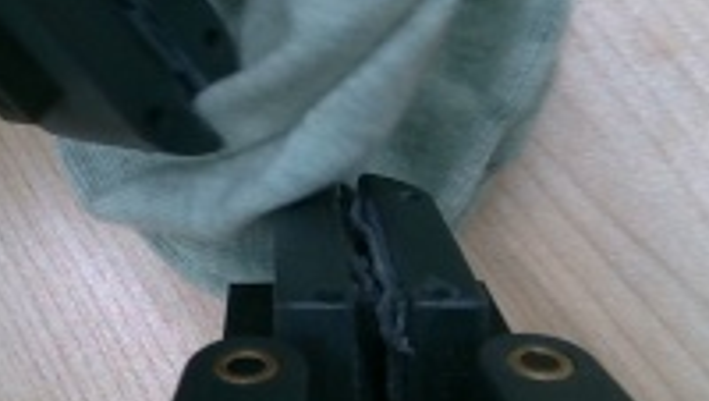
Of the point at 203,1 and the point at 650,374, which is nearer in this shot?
the point at 203,1

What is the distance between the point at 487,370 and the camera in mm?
62

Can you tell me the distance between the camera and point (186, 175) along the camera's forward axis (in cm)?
9.0

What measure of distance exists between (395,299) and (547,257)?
53 millimetres

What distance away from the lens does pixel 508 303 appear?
0.12 metres

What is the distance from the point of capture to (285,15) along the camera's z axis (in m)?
0.09

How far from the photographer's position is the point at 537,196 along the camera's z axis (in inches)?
4.64

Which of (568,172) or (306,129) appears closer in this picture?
(306,129)

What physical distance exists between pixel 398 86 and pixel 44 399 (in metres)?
0.08

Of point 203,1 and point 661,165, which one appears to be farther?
point 661,165

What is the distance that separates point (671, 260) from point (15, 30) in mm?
92

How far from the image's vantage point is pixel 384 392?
74mm

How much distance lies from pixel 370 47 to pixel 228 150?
2.0 cm

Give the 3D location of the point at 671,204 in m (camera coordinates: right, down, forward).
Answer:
(0.045, 0.000, 0.116)

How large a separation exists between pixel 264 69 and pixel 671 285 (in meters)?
0.07

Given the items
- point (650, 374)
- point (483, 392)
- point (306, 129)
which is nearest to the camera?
point (483, 392)

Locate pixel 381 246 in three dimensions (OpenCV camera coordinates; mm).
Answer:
(2, 4, 77)

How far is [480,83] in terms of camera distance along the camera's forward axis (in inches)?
3.91

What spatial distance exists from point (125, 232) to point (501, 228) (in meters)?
0.06

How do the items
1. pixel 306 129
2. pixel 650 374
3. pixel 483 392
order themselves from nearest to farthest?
pixel 483 392 → pixel 306 129 → pixel 650 374

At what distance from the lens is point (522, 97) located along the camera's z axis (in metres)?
0.10

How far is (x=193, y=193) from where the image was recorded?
90mm

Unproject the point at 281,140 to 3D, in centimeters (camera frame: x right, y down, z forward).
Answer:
(-0.8, -0.7, 8.5)
